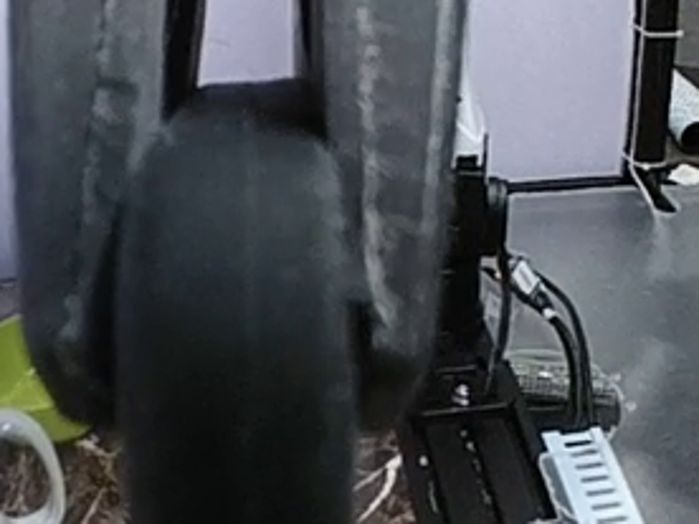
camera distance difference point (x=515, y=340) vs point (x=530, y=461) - 102 mm
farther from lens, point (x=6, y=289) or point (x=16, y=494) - point (x=6, y=289)
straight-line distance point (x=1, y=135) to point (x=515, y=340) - 472 mm
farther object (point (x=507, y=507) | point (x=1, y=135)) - point (x=1, y=135)
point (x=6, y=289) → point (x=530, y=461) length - 459 mm
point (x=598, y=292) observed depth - 655 mm
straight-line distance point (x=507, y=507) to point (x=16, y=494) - 295 mm
